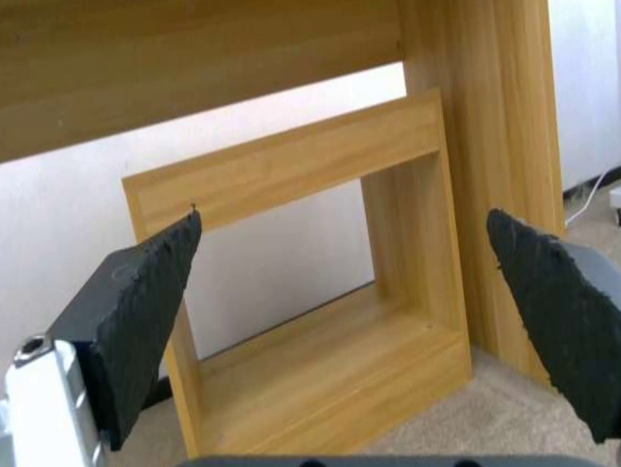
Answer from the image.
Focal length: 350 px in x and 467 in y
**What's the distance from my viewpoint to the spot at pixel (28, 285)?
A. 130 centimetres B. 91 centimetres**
B

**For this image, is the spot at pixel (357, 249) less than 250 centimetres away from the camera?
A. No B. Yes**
B

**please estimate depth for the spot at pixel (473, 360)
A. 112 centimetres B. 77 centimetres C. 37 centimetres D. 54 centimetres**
B

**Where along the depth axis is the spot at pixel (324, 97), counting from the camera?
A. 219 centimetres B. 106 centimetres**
B

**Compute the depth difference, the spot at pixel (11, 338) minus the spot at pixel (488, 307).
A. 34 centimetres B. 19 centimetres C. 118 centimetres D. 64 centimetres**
B

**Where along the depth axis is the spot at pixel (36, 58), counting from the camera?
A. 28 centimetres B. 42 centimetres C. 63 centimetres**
C

